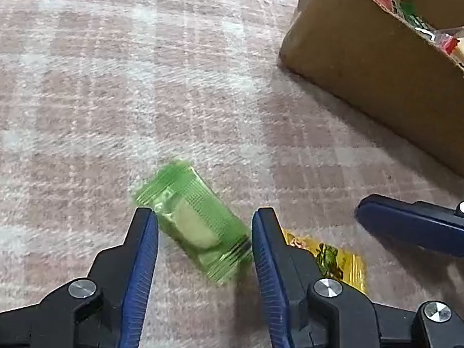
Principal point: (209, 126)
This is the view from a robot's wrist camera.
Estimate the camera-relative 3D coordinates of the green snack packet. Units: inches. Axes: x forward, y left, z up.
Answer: 4.9, 0.2, -1.4
